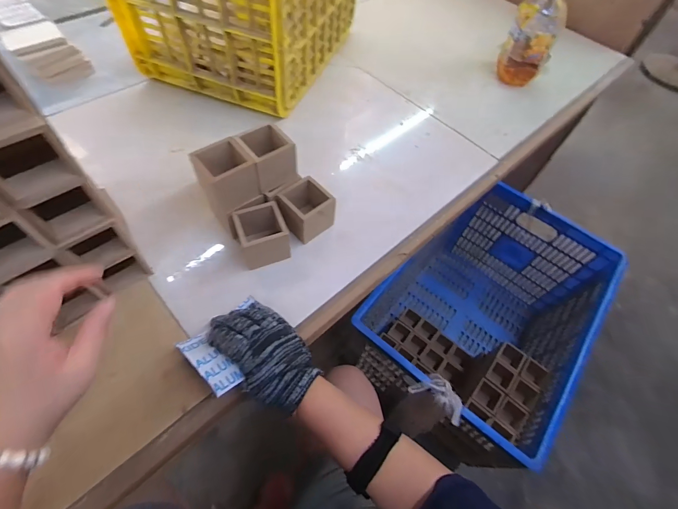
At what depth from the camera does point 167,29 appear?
0.581 m

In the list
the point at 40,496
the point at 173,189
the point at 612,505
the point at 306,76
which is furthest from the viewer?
the point at 612,505

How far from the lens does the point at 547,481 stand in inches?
39.37

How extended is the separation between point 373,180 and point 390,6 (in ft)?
2.148

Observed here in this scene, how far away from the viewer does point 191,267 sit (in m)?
0.491

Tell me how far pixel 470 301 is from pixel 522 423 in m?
0.526

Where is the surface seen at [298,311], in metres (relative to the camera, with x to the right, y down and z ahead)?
(-0.055, 0.076, 0.467)

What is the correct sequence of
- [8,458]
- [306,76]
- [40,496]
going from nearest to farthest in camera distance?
[8,458] → [40,496] → [306,76]

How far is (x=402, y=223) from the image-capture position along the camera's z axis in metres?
0.553

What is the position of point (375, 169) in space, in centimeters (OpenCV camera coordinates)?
(6.4, -15.1, 61.5)

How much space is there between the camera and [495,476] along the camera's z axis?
963 millimetres

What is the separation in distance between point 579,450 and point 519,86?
3.616ft

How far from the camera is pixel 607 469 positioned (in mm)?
1070

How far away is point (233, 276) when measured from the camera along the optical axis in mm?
491

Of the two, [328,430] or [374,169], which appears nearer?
[328,430]

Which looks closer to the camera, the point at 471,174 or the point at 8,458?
the point at 8,458

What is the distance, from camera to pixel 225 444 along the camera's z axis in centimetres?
95.7

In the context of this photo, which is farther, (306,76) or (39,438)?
(306,76)

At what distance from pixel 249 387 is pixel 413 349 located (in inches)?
29.93

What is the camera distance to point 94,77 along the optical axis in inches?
27.40

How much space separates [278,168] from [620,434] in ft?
4.522

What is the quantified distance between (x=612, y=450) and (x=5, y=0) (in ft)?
6.260

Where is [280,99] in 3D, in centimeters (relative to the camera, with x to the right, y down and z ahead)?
(-10.3, -27.1, 60.8)
